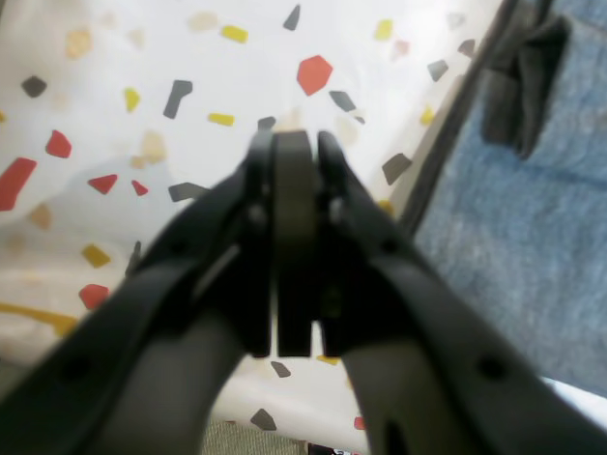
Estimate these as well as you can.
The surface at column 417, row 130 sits 20.1 centimetres from the camera.
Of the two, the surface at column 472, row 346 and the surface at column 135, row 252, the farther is the surface at column 135, row 252.
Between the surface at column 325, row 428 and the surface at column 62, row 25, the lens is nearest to the surface at column 62, row 25.
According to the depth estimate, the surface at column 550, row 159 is 18.4 centimetres from the camera.
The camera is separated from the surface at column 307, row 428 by 20.6 centimetres.
